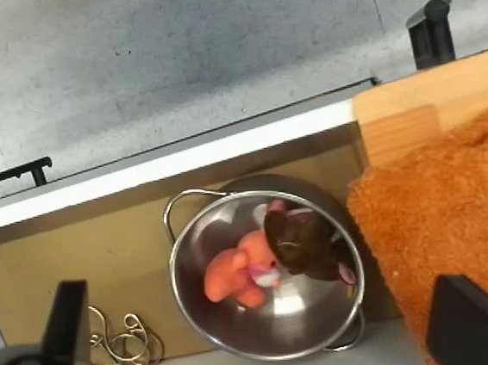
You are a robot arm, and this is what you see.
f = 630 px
> The orange plush toy at (240, 272) — depth? No need to be exact. Say it as you would aloud.
Seventeen inches
> Give me the width of the orange plush toy at (240, 272), please. No need to be exact. Say it as you would aloud.
Two inches
> What's the camera's distance to the steel pot? No need to be exact. Say it as you would aloud.
Seventeen inches
